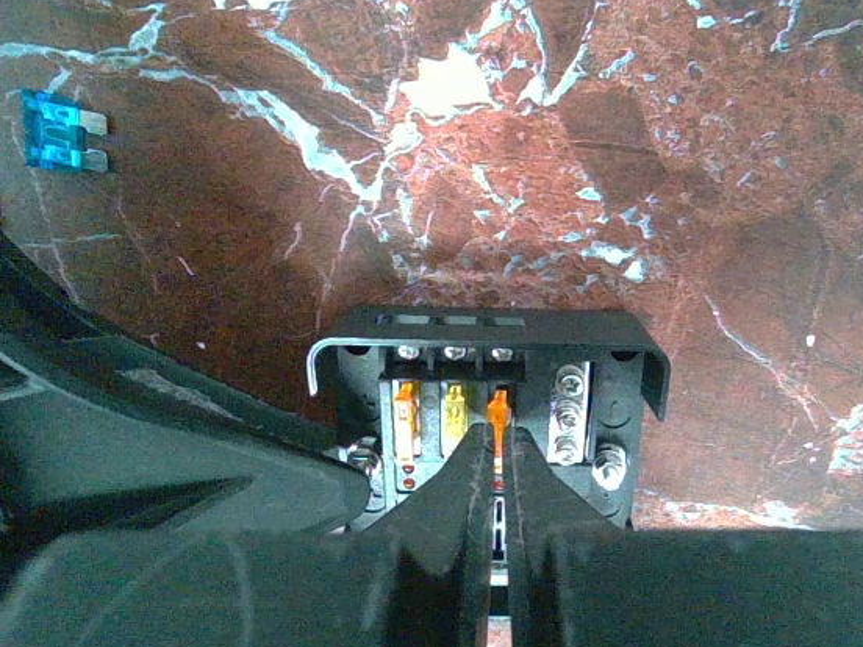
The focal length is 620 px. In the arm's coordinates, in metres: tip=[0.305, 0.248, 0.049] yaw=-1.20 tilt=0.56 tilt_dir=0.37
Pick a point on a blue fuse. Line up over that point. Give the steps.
Blue fuse: pixel (57, 125)
Where the gripper would land: (482, 419)
Gap right in the image ≈ -0.108 m
Gap up in the image ≈ 0.072 m
Image right, in the arm's axes = (cos(yaw), sin(yaw)) = (cos(-1.20), sin(-1.20)) = (0.362, -0.932)
Image up, in the arm's axes = (-sin(yaw), cos(yaw)) = (0.932, 0.362)
Move = gap right * image right + gap up * image up = -0.108 * (0.362, -0.932) + 0.072 * (0.932, 0.362) = (0.028, 0.127) m
New position = tip + move = (0.305, 0.248) + (0.028, 0.127) = (0.333, 0.375) m
Distance to move = sqrt(0.028^2 + 0.127^2) = 0.130 m
Lined up already (within 0.02 m)? 0.130 >= 0.02, so no
